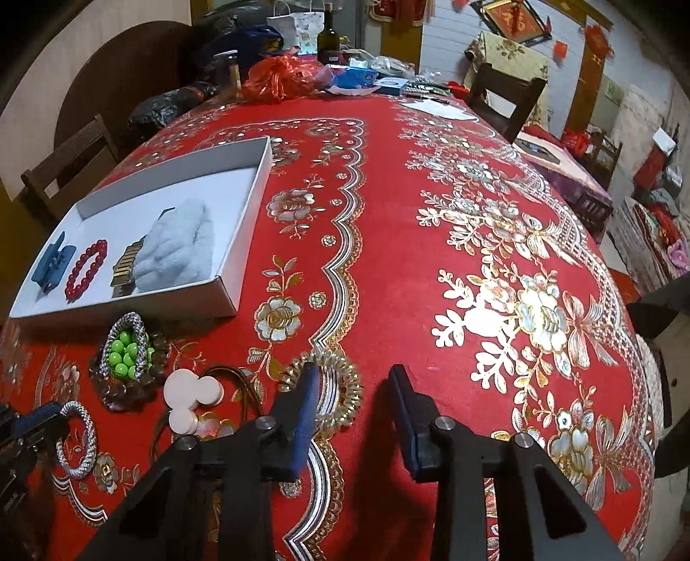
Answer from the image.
Prompt: What's the distance from my viewpoint to point (x=265, y=259)? Answer in a sentence.
Response: Point (x=265, y=259) is at a depth of 7.0 in.

Prompt: What is the distance between the camera and point (x=304, y=405)? Answer in a sentence.
Response: Point (x=304, y=405) sits 3.5 in from the camera.

Prompt: When you look at this picture and think about how far things are from the camera, which would you say is nearer, point (x=414, y=522) or point (x=126, y=397)? Answer in a sentence.
Response: Of point (x=414, y=522) and point (x=126, y=397), the one in front from the camera's view is point (x=414, y=522).

Prompt: distance camera point (x=231, y=302)
Answer in a sentence.
Response: Along the camera's viewing axis, point (x=231, y=302) is 5.6 in out.

Prompt: Camera distance of point (x=393, y=358)? Answer in a sentence.
Response: Relative to the camera, point (x=393, y=358) sits at a depth of 5.4 in.

Prompt: From the camera's point of view, is point (x=170, y=320) more than 3 in away? True or false?
Response: true

Prompt: how far between point (x=265, y=259) and point (x=170, y=320)
Answer in a sentence.
Response: Measured point to point, point (x=265, y=259) and point (x=170, y=320) are 3.1 in apart.

